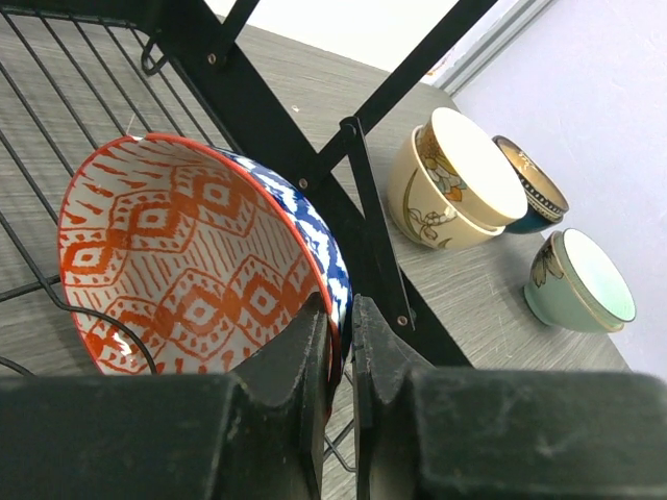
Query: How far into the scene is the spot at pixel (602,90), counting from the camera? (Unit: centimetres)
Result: Approximately 60 cm.
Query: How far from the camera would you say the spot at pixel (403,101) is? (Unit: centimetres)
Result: I'd say 59 cm.
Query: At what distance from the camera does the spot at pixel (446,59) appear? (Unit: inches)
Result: Roughly 27 in.
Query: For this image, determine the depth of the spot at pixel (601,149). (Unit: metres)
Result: That's 0.61 m.
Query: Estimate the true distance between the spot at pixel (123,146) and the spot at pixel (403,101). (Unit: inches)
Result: My estimate is 19 in.
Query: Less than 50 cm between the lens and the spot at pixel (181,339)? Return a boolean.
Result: True
